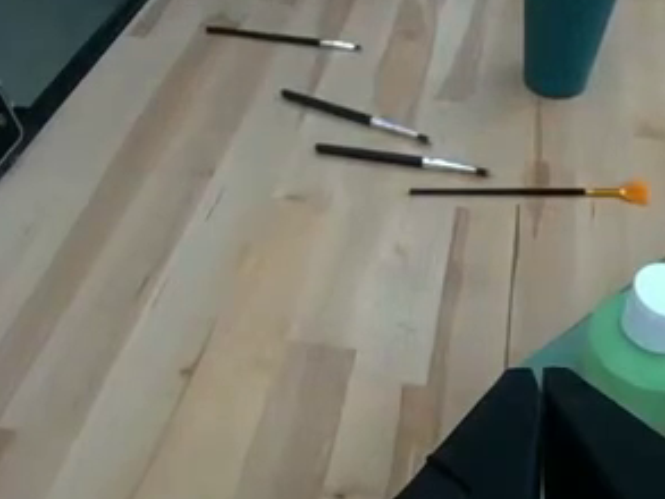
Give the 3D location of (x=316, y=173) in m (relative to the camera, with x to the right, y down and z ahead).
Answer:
(-0.009, -0.056, 0.556)

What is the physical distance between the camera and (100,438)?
0.415m

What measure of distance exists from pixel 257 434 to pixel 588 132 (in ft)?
1.173

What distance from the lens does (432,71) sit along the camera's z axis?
645mm

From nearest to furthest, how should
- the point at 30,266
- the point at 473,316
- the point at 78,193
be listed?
the point at 473,316 → the point at 30,266 → the point at 78,193

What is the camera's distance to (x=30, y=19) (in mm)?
2385

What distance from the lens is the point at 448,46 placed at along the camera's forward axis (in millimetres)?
674

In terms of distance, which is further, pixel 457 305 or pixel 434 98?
pixel 434 98

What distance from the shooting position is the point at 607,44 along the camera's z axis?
2.200 feet

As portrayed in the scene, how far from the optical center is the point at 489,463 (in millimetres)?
72

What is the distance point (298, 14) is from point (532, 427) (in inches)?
26.90

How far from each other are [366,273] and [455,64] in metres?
0.261

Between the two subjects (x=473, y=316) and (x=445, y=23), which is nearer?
(x=473, y=316)

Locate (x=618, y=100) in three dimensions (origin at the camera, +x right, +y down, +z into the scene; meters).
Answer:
(0.246, -0.130, 0.606)

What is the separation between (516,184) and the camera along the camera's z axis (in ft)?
1.762

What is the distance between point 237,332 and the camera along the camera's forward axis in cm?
45.9

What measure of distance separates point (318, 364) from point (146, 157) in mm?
231

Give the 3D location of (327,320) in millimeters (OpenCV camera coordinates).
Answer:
(-1, 44, 459)

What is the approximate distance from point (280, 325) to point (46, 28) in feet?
7.069

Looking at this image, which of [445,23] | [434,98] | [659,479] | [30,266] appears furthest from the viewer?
[445,23]

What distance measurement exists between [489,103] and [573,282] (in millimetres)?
205

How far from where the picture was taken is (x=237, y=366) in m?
0.441

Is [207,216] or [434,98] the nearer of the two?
[207,216]
